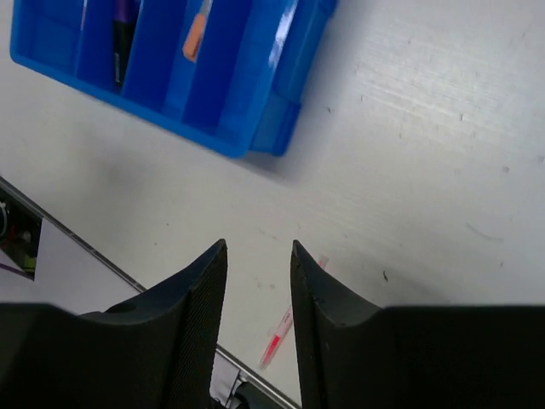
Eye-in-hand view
1. remaining gripper advance to the blue tray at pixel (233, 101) in m?
0.224
2. left or right of the jaws: the blue tray
left
